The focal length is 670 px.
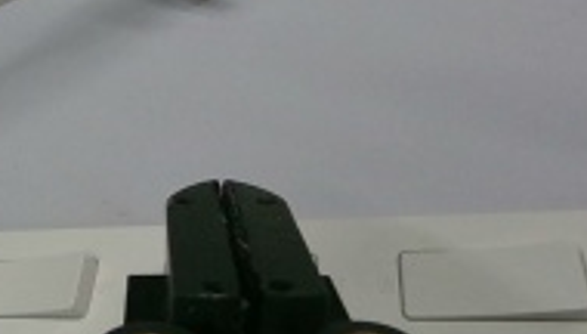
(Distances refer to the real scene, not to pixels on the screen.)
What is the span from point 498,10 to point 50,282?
0.146 meters

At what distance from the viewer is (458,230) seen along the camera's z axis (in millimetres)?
129

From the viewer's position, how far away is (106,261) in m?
0.132

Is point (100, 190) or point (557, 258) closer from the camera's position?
point (557, 258)

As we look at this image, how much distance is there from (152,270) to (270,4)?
11.8 centimetres

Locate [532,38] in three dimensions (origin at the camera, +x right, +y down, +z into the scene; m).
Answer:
(0.062, -0.034, 0.195)

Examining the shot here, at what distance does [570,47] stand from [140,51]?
122 millimetres

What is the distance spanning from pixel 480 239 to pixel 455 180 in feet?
0.136

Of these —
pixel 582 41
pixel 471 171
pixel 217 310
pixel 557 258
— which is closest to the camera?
pixel 217 310

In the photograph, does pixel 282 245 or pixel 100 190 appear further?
pixel 100 190

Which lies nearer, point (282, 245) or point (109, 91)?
point (282, 245)

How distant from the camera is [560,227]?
128mm

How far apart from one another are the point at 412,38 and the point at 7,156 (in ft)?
0.403

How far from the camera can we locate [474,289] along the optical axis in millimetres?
121

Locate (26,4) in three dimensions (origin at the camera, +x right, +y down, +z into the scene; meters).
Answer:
(-0.100, -0.062, 0.242)

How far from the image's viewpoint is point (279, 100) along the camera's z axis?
0.629 feet

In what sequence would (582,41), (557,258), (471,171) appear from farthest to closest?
(582,41), (471,171), (557,258)

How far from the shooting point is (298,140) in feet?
0.594

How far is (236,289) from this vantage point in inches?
3.01

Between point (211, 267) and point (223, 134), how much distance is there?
108mm

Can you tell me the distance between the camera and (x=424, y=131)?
178 mm

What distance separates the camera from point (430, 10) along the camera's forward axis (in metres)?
0.208

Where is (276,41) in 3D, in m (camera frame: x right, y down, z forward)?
(-0.006, -0.038, 0.208)
